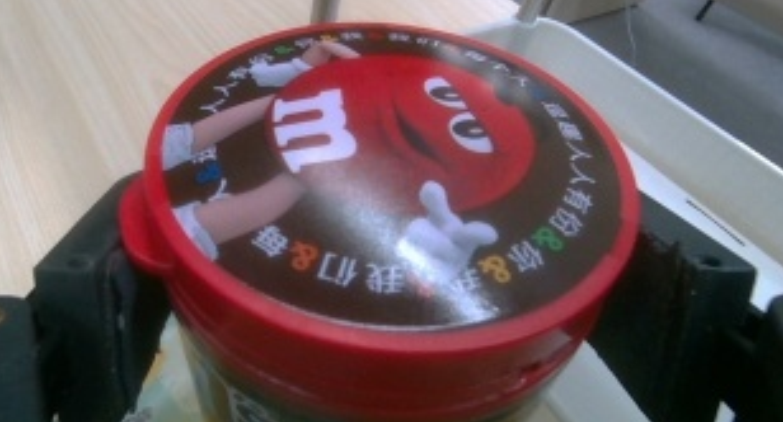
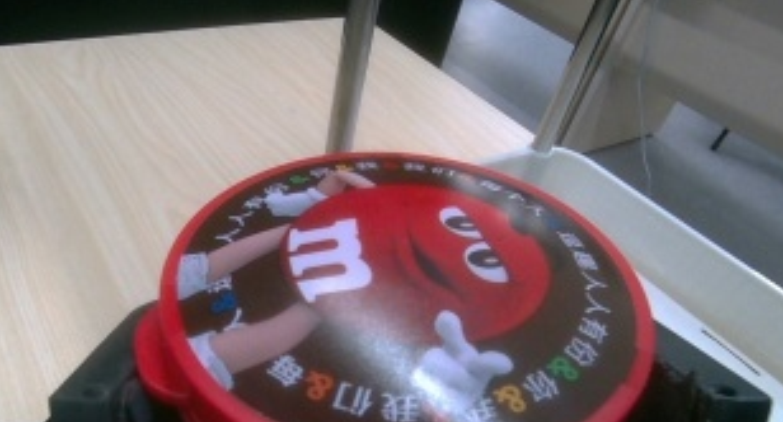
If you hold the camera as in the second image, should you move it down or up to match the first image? down
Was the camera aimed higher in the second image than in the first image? yes
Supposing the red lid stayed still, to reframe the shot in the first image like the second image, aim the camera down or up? up
